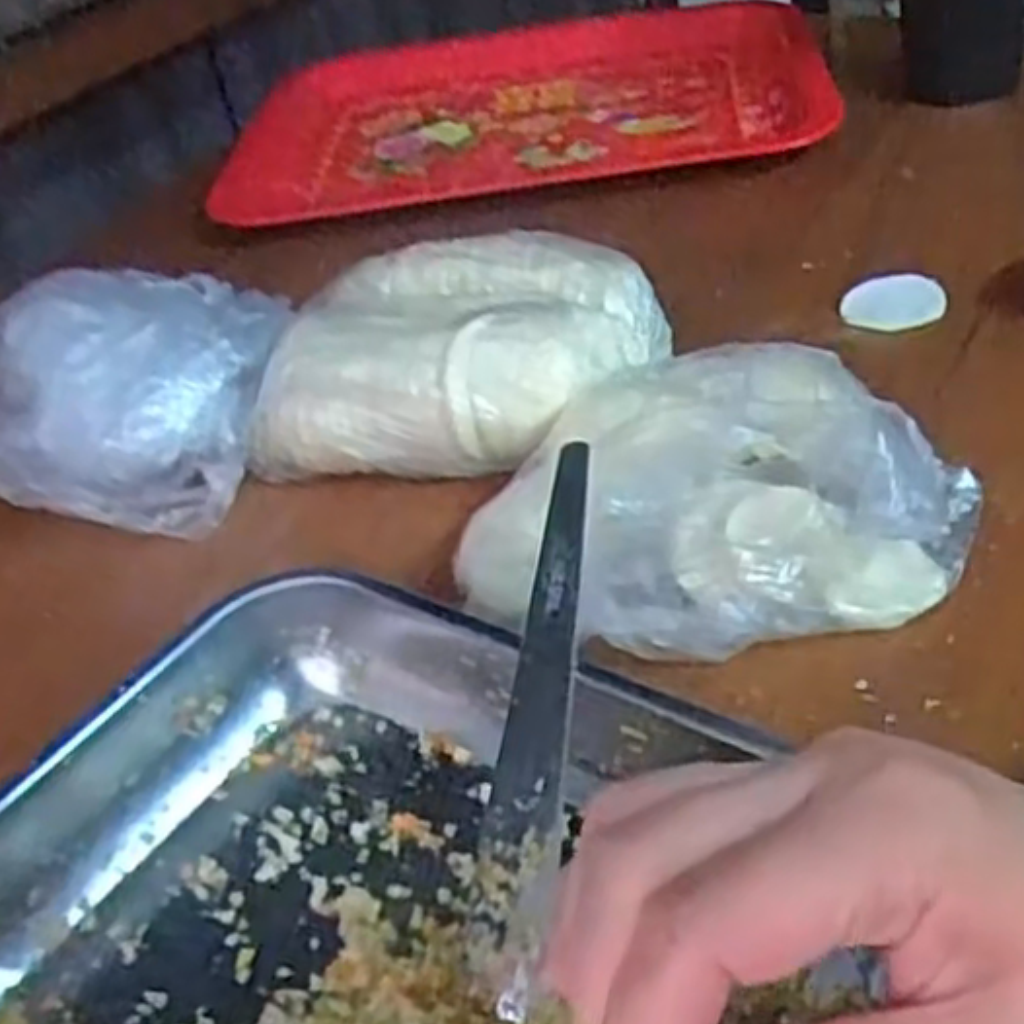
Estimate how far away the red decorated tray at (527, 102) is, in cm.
81.1
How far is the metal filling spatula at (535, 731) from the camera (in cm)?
35.8
